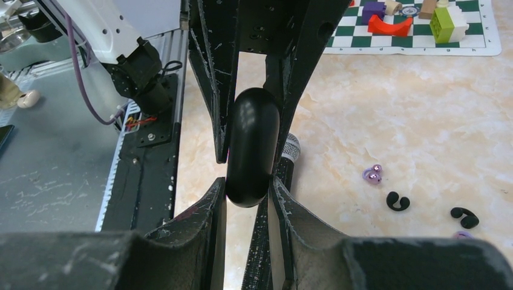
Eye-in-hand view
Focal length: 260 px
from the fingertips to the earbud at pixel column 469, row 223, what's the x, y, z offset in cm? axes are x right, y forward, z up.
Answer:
(24.9, 14.9, -6.8)
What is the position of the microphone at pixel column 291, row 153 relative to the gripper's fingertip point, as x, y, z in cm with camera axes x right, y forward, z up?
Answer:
(5.3, 22.3, 1.1)
